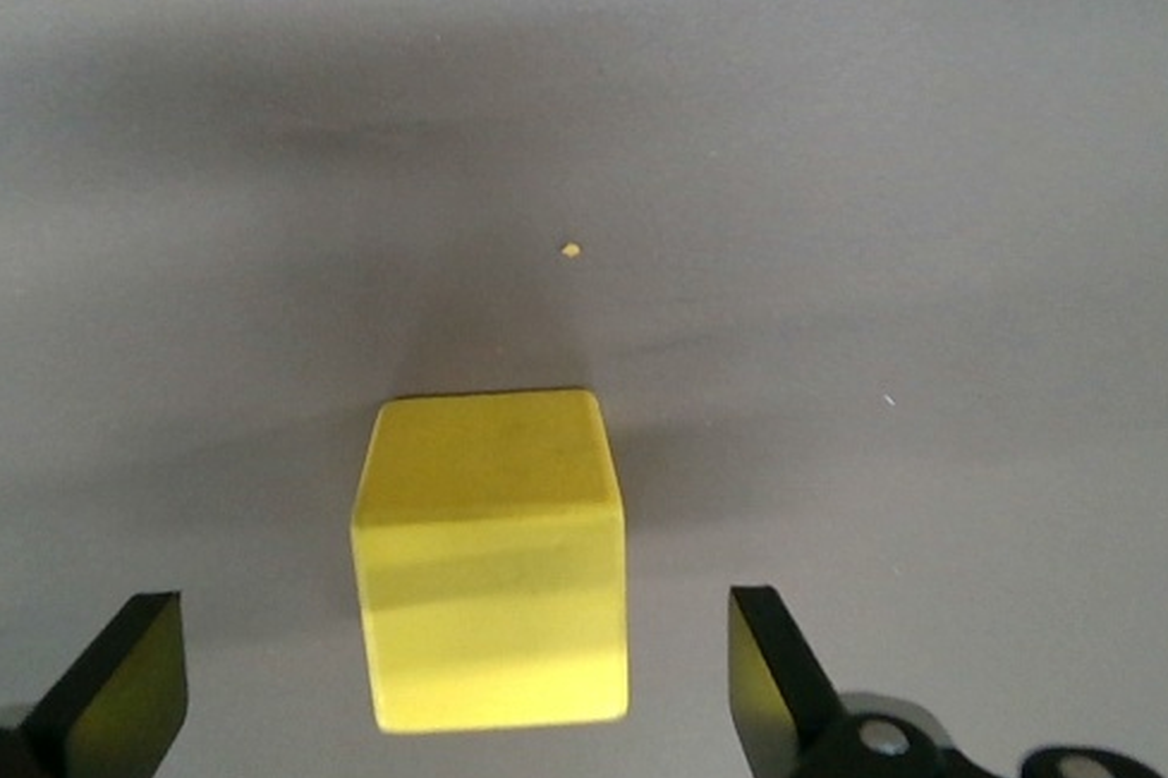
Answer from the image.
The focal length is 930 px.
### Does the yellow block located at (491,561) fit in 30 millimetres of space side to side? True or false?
false

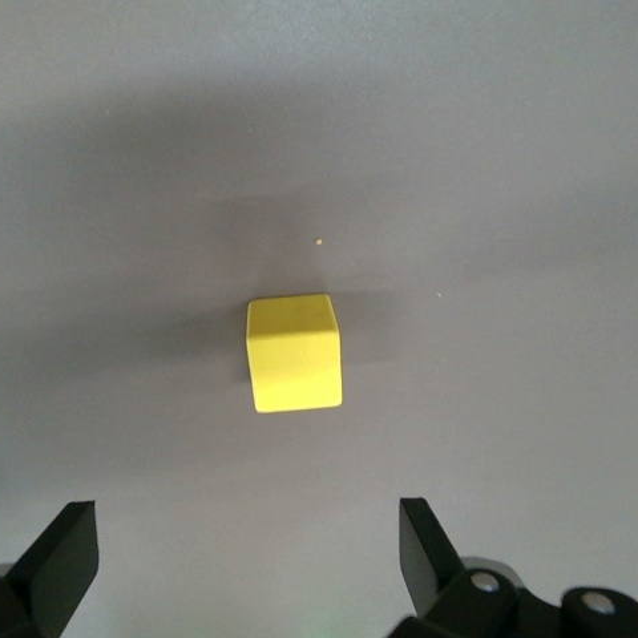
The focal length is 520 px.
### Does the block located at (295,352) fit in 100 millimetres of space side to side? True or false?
true

